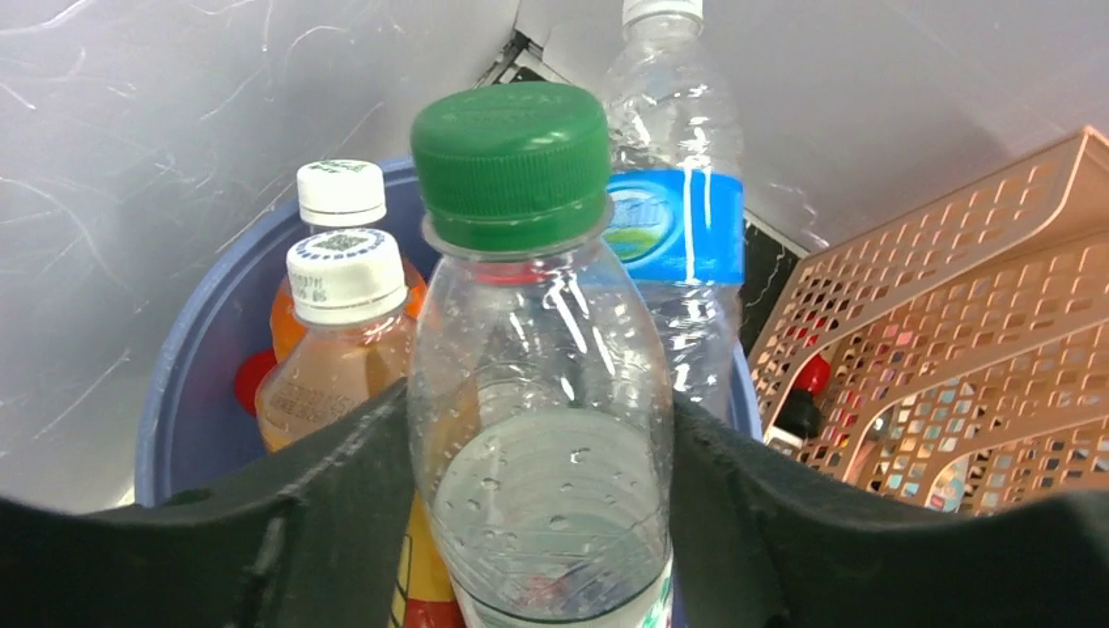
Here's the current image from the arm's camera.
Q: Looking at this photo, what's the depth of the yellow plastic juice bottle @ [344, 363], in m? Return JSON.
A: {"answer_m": 0.167}
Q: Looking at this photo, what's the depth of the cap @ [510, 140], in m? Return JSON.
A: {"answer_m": 0.092}
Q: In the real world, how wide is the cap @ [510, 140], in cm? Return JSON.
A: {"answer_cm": 3.4}
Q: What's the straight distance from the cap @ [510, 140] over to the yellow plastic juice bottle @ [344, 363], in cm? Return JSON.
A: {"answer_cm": 10.1}
